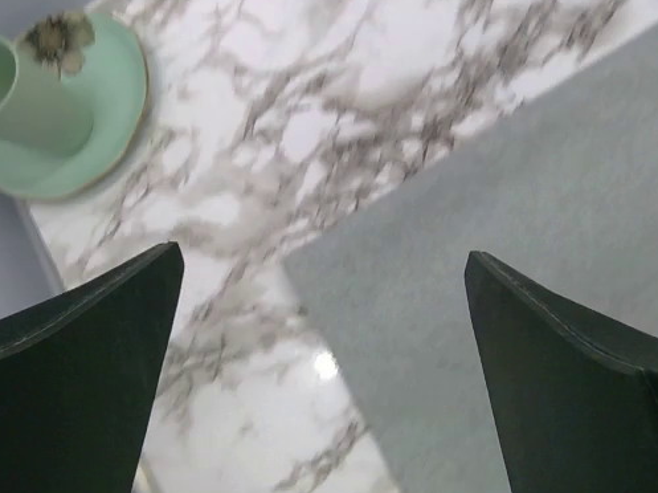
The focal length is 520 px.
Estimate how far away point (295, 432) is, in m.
0.402
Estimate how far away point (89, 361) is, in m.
0.098
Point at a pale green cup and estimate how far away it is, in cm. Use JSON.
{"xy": [15, 117], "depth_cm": 41.6}
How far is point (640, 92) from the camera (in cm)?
40.5
